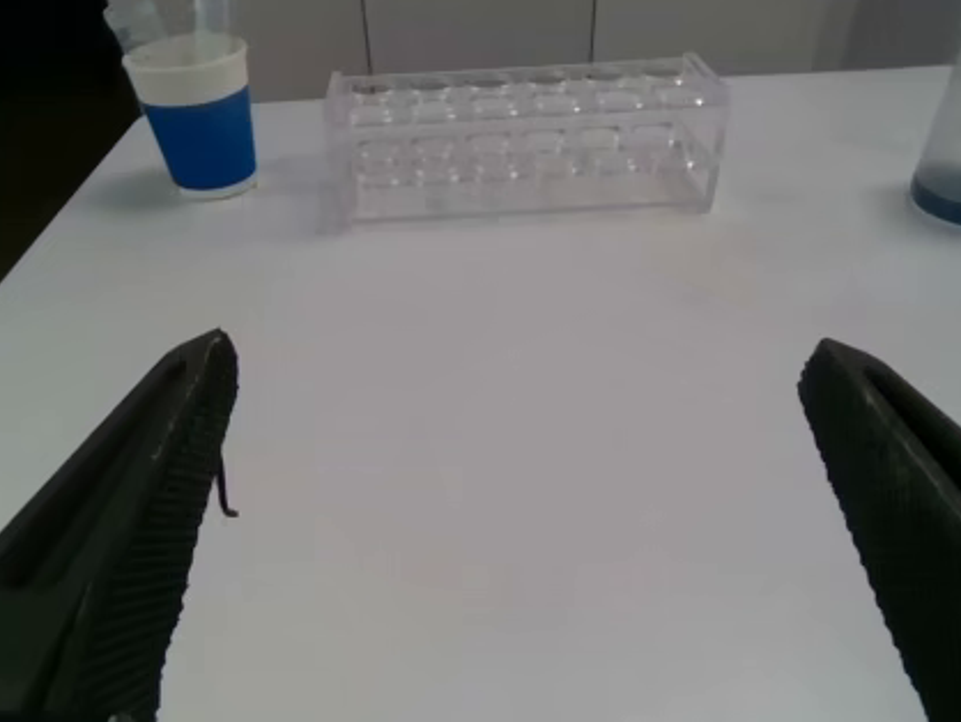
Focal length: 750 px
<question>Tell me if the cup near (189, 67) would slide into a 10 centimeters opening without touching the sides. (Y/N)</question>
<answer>Y.</answer>
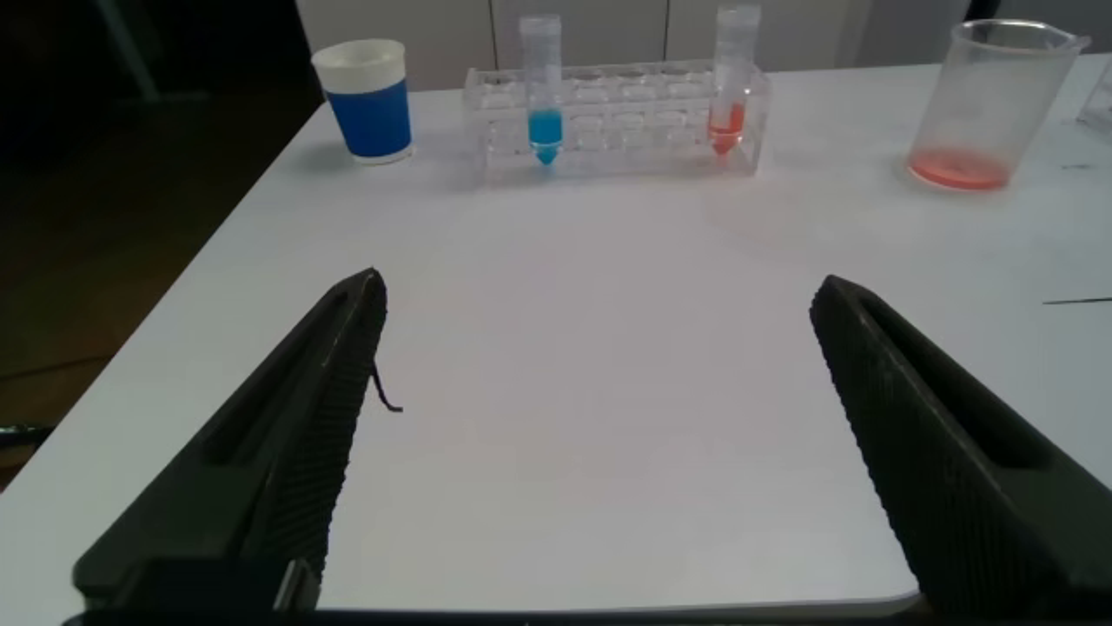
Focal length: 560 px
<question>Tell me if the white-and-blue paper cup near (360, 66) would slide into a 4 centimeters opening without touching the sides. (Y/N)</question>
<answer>N.</answer>
